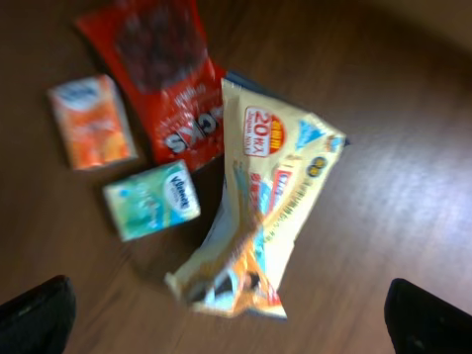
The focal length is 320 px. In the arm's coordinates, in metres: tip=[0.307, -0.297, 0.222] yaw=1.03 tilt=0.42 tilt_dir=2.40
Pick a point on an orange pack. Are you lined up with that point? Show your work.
Orange pack: at (85, 99)
Spot straight below the gripper: (210, 206)
Gap right in the picture ≈ -0.111 m
Gap up in the picture ≈ 0.100 m
Picture right, in the arm's axes = (cos(yaw), sin(yaw)) = (cos(1.03), sin(1.03)) = (0.515, 0.857)
Picture up, in the arm's axes = (-sin(yaw), cos(yaw)) = (-0.857, 0.515)
Move = gap right × picture right + gap up × picture up = -0.111 × (0.515, 0.857) + 0.100 × (-0.857, 0.515) = (-0.143, -0.044) m
New position = tip + move = (0.307, -0.297) + (-0.143, -0.044) = (0.164, -0.341) m
Distance to move = √((-0.143)² + (-0.044)²) = 0.150 m
Lined up (within 0.02 m)? 0.150 ≥ 0.02, so no
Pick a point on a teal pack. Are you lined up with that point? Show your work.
Teal pack: at (153, 202)
Spot straight below the gripper: (210, 206)
Gap right in the picture ≈ -0.053 m
Gap up in the picture ≈ 0.007 m
Picture right, in the arm's axes = (cos(yaw), sin(yaw)) = (cos(1.03), sin(1.03)) = (0.515, 0.857)
Picture up, in the arm's axes = (-sin(yaw), cos(yaw)) = (-0.857, 0.515)
Move = gap right × picture right + gap up × picture up = -0.053 × (0.515, 0.857) + 0.007 × (-0.857, 0.515) = (-0.033, -0.042) m
New position = tip + move = (0.307, -0.297) + (-0.033, -0.042) = (0.274, -0.339) m
Distance to move = √((-0.033)² + (-0.042)²) = 0.053 m
Lined up (within 0.02 m)? 0.053 ≥ 0.02, so no
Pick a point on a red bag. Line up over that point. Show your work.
Red bag: at (144, 34)
Spot straight below the gripper: (210, 206)
Gap right in the picture ≈ -0.062 m
Gap up in the picture ≈ 0.166 m
Picture right, in the arm's axes = (cos(yaw), sin(yaw)) = (cos(1.03), sin(1.03)) = (0.515, 0.857)
Picture up, in the arm's axes = (-sin(yaw), cos(yaw)) = (-0.857, 0.515)
Move = gap right × picture right + gap up × picture up = -0.062 × (0.515, 0.857) + 0.166 × (-0.857, 0.515) = (-0.174, 0.032) m
New position = tip + move = (0.307, -0.297) + (-0.174, 0.032) = (0.133, -0.265) m
Distance to move = √((-0.174)² + 0.032²) = 0.177 m
Lined up already (within 0.02 m)? 0.177 ≥ 0.02, so no
